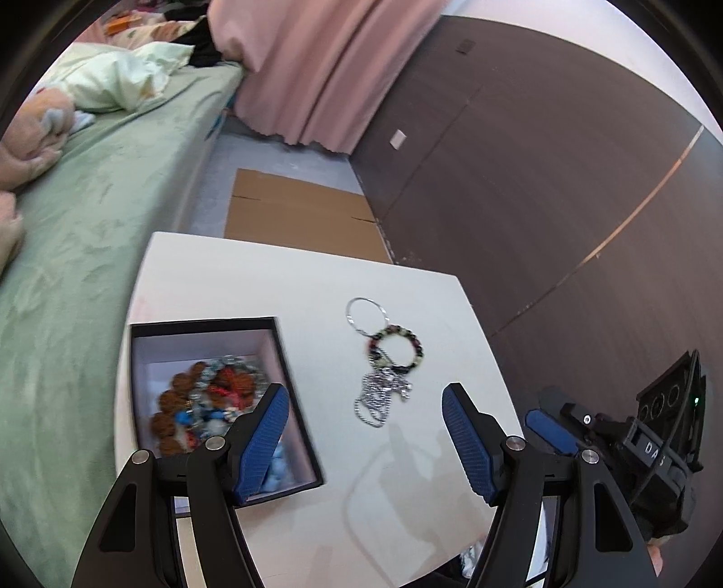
[INFO] the dark wall panel near <520, 149> / the spot at <504, 360> distance: 63.3 centimetres
[INFO] viewer distance to the dark wall panel near <520, 149>: 63.1 centimetres
[INFO] the spot at <165, 215> camera distance: 31.6 centimetres
[INFO] direct distance the spot at <462, 298>–the spot at <547, 308>: 36.1 centimetres
[INFO] distance from camera to the spot at <462, 298>: 41.4 centimetres
